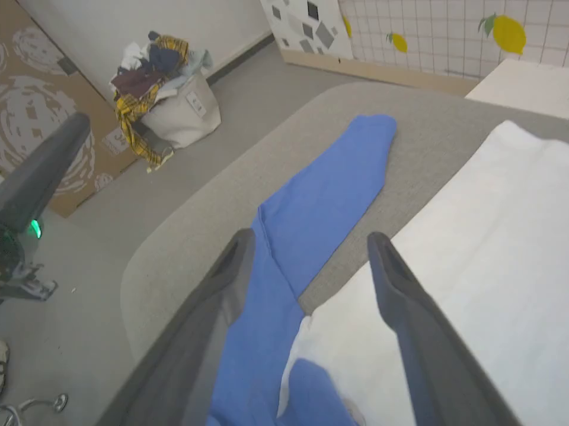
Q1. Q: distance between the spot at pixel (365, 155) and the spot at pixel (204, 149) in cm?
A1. 129 cm

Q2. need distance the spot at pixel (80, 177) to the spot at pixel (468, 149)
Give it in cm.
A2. 188 cm

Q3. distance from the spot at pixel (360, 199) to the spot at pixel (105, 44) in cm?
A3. 186 cm

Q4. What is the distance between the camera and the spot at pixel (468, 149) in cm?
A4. 30 cm

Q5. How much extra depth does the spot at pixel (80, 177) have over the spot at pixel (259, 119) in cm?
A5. 22 cm

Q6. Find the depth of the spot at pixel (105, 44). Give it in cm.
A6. 158 cm

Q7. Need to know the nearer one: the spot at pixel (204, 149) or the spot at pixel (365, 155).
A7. The spot at pixel (365, 155)

